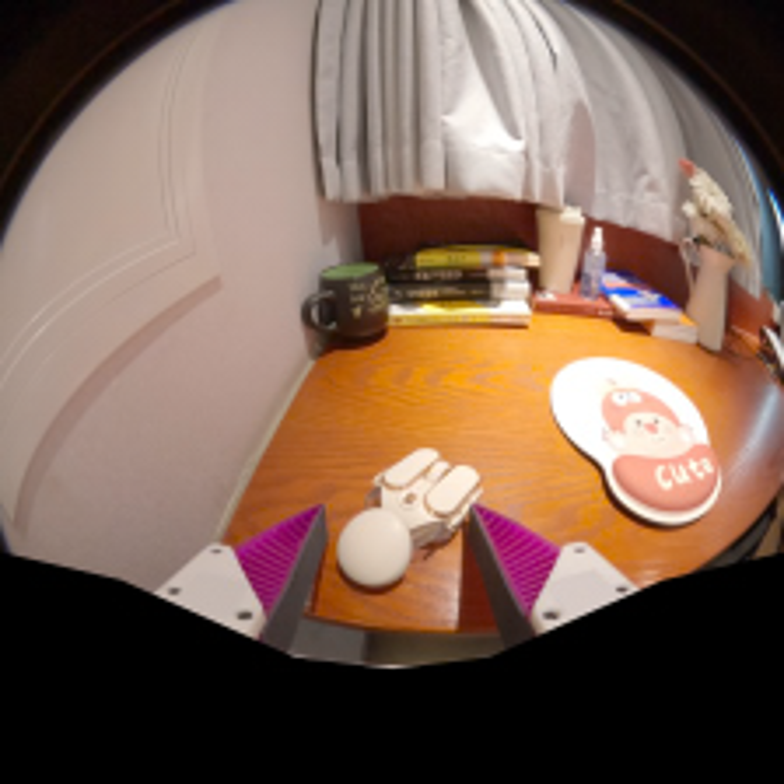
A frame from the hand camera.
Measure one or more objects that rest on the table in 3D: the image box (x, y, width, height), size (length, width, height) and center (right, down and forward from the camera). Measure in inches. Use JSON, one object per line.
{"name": "white round object", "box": [336, 508, 77, 80], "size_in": [1.8, 1.7, 1.2], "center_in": [-0.4, 4.0, 6.8]}

